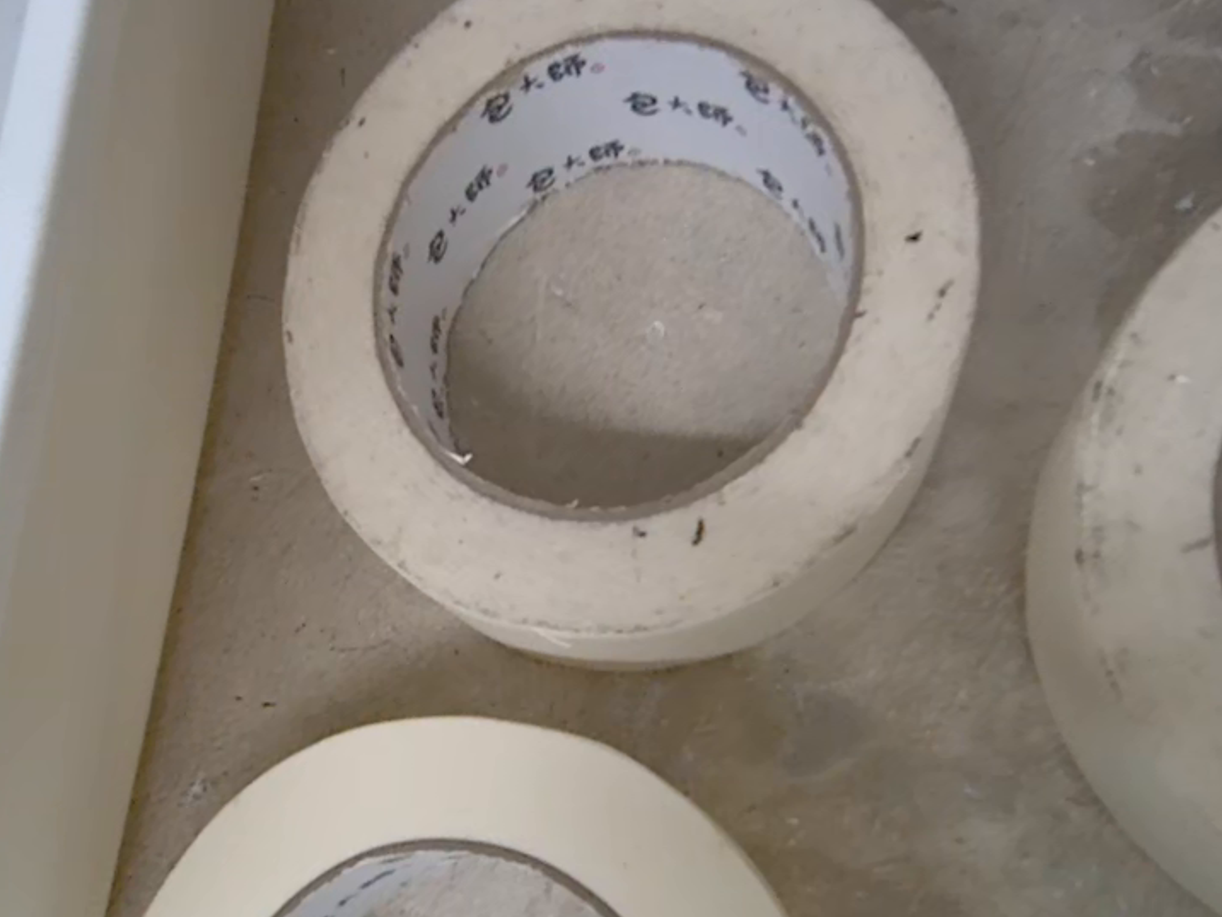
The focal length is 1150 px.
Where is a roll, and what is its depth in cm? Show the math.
Location: (642, 50)
Edge pixels: (309, 188), (949, 402)
Size in the image = √((949 − 309)² + (402 − 188)²) = 675 px
Physical size ≈ 11.3 cm
Distance from the camera = focal length × physical size ÷ size in the image = 1150 × 11.3 ÷ 675 = 19.3 cm
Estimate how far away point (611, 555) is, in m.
0.180
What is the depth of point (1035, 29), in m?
0.216
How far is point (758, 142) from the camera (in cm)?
20.7
